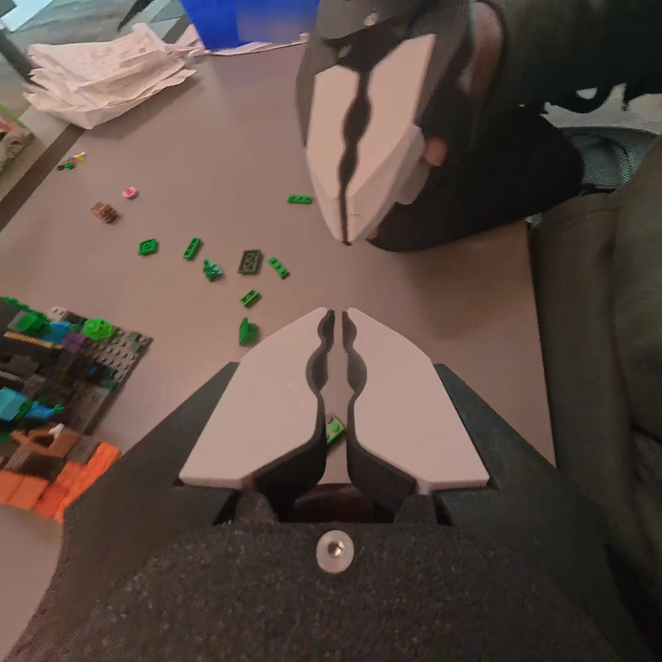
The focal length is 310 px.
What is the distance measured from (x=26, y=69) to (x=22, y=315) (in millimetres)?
2403

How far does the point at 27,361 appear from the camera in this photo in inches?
10.01

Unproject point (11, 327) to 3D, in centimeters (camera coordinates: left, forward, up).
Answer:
(23.5, 24.3, 0.2)

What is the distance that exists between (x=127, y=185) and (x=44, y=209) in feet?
0.361

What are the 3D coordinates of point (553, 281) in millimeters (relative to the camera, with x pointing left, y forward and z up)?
(-144, 197, 31)

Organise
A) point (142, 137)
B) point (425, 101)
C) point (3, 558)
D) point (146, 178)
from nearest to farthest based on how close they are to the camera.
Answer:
point (425, 101), point (3, 558), point (146, 178), point (142, 137)

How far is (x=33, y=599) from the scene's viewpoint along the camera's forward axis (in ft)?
0.607

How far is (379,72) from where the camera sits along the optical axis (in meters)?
0.147

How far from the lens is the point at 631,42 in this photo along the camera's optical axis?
21.4 centimetres

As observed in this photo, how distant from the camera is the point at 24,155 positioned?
483 millimetres

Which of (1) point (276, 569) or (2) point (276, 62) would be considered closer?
(1) point (276, 569)

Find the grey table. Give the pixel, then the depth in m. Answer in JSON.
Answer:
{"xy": [412, 292], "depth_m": 0.230}

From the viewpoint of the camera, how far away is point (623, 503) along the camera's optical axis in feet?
0.438

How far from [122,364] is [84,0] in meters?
5.862

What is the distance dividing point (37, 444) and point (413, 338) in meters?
0.250

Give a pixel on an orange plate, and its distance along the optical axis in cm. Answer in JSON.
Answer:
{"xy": [26, 491], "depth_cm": 20.4}

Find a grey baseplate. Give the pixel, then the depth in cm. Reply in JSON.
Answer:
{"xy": [123, 349], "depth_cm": 25.7}

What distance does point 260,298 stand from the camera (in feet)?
0.847

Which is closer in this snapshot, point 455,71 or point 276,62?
point 455,71

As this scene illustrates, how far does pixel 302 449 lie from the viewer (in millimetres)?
69
